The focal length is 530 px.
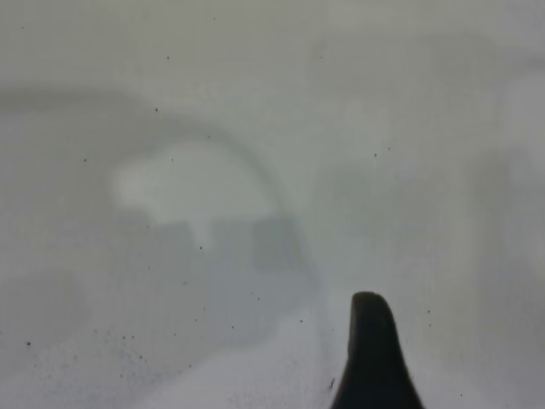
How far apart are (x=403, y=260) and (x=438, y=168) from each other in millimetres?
50

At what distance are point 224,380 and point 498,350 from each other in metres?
0.160

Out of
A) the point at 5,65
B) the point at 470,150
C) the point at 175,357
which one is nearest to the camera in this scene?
the point at 5,65

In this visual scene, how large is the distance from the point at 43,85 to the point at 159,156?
49 mm

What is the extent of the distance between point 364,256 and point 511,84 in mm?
123

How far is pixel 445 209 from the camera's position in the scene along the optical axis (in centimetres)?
27.6

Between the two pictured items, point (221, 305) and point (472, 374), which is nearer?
point (221, 305)

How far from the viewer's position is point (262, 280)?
0.788 ft

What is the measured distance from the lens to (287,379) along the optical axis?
250 mm

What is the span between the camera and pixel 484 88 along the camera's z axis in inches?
10.92

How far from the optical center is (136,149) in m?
0.214

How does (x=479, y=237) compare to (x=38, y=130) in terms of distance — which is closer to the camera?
(x=38, y=130)

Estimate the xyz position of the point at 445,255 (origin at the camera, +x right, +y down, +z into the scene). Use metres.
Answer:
(0.090, 0.027, 0.279)

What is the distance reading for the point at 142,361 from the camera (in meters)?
0.223

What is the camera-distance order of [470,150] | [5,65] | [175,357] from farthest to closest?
1. [470,150]
2. [175,357]
3. [5,65]

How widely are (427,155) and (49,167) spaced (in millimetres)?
173

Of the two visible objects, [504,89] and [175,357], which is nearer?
[175,357]

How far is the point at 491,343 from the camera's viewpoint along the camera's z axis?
297 millimetres

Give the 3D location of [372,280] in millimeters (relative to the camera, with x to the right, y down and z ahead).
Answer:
(49, 37, 263)

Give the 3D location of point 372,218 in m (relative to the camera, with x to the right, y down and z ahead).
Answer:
(0.049, 0.007, 0.259)

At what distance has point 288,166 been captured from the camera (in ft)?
0.786

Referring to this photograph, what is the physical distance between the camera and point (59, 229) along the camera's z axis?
20.6cm

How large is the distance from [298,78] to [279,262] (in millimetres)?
83
